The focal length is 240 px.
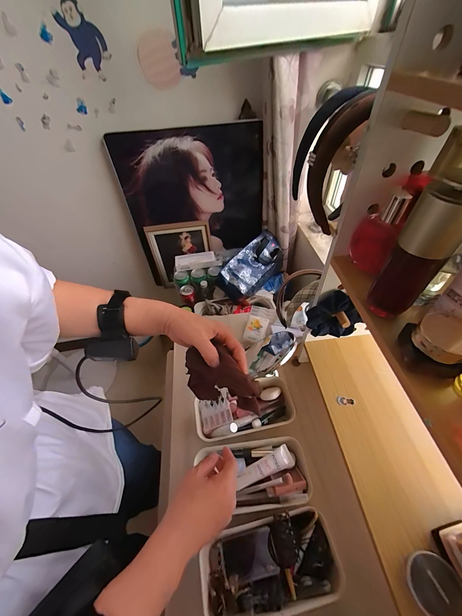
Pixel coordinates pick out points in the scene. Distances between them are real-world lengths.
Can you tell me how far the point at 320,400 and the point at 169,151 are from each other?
867 millimetres

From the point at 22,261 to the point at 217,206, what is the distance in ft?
2.53

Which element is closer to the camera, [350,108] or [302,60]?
[350,108]

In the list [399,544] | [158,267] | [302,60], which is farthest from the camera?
[158,267]

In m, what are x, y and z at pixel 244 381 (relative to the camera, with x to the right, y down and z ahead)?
(0.018, 0.100, 0.324)

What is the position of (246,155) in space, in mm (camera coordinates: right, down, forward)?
(94, -916, 1435)

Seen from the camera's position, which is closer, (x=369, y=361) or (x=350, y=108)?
(x=350, y=108)

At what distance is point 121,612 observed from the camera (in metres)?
0.20

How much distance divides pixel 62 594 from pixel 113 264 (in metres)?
1.02

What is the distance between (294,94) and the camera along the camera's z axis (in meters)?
0.66

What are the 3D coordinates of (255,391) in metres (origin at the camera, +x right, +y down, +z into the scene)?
(0.033, 0.113, 0.324)

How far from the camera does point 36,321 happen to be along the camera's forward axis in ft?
0.89

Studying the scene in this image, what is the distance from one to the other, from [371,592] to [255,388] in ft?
1.08

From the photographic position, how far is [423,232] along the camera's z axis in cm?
19.7

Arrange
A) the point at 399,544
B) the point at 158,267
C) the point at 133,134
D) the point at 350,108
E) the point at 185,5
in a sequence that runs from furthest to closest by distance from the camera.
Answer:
1. the point at 158,267
2. the point at 133,134
3. the point at 185,5
4. the point at 399,544
5. the point at 350,108

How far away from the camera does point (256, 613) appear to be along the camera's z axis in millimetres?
322

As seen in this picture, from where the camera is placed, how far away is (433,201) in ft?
0.60

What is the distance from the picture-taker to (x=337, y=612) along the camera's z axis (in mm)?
329

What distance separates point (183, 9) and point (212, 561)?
915mm

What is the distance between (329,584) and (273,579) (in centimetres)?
8.0

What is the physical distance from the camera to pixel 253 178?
1526 mm

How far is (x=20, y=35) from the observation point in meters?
0.62

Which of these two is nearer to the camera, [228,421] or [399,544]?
[399,544]
